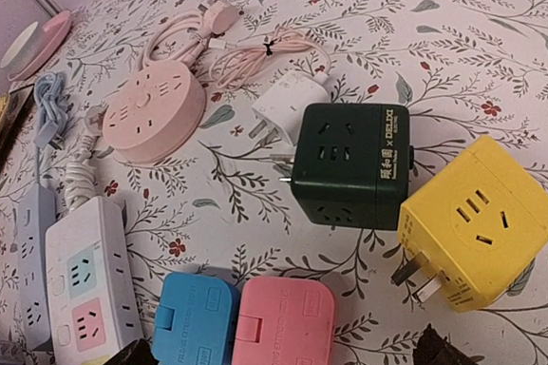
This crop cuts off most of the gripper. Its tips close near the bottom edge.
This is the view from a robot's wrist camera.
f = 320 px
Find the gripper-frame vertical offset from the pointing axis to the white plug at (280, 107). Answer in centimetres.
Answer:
5 centimetres up
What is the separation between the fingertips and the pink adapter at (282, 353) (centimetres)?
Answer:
approximately 8 centimetres
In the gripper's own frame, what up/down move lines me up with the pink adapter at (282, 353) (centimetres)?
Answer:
6 centimetres down
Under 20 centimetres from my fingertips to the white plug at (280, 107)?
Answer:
yes
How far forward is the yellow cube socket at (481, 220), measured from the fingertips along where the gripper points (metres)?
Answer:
approximately 0.04 metres
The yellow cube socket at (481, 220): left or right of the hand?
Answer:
right
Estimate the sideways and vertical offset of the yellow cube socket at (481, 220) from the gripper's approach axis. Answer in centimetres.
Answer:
8 centimetres right, 3 centimetres up
